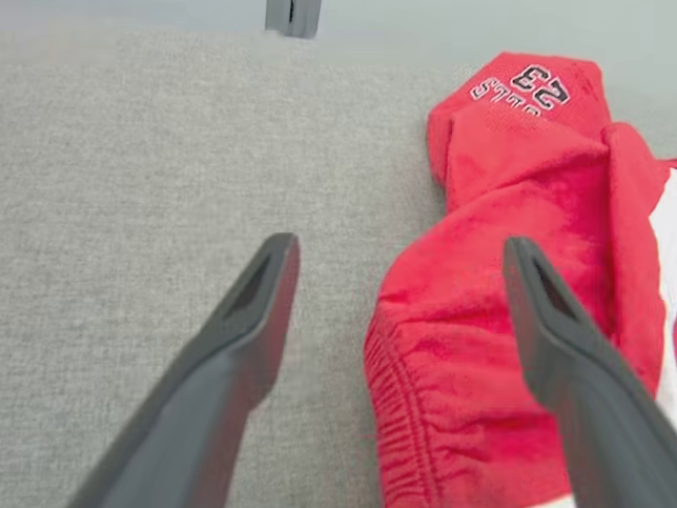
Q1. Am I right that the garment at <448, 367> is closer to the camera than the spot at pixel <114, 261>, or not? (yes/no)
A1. Yes

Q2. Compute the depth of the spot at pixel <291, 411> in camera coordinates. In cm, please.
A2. I'd say 18.2 cm.

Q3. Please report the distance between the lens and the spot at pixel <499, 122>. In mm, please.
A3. Around 256 mm.

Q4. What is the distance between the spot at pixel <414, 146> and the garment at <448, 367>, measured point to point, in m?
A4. About 0.189 m apart.

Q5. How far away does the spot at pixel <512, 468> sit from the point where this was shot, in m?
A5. Somewhere near 0.126 m.

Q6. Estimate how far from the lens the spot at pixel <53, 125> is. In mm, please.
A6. The depth is 266 mm.

